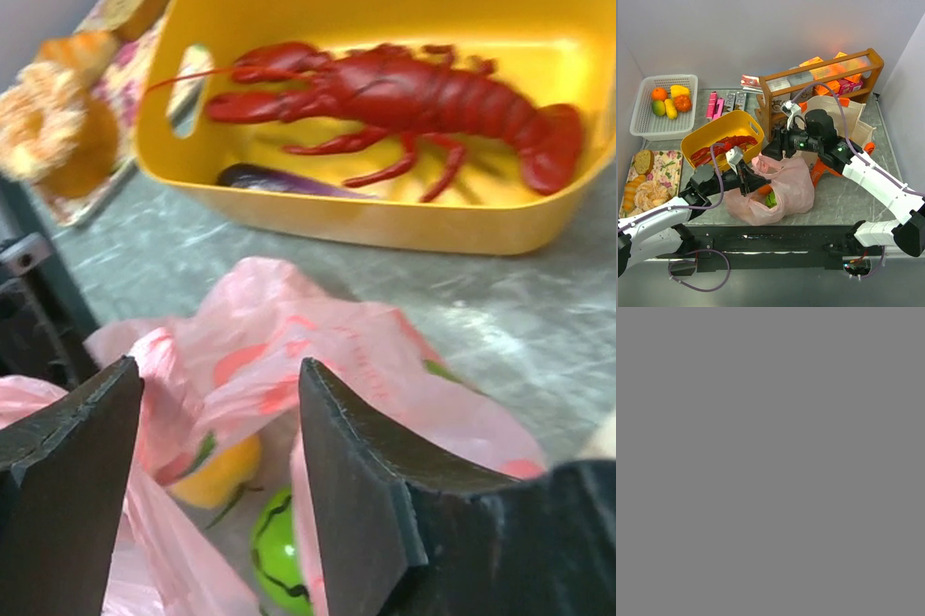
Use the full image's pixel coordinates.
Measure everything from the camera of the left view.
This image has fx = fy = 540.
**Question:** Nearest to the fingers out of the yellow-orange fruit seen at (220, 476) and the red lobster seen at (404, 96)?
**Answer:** the yellow-orange fruit

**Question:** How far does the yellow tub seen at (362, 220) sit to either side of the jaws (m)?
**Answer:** right: 0.085 metres

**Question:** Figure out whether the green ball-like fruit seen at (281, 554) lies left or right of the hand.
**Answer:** right

